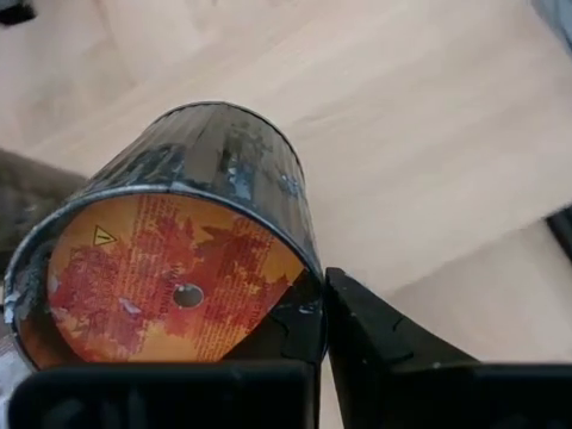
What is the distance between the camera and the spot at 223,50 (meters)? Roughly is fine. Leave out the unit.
0.26
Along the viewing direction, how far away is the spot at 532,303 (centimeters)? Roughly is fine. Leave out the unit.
34
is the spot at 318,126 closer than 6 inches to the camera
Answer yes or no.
no
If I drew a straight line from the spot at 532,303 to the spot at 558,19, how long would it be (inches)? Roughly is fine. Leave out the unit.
9
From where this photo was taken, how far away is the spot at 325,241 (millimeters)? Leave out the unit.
229
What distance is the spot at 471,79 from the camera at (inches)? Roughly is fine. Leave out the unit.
9
